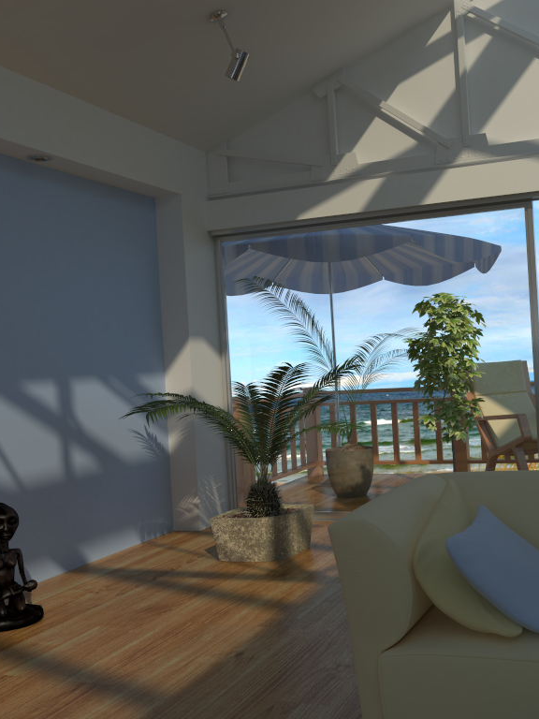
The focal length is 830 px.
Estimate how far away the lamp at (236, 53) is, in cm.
430.5
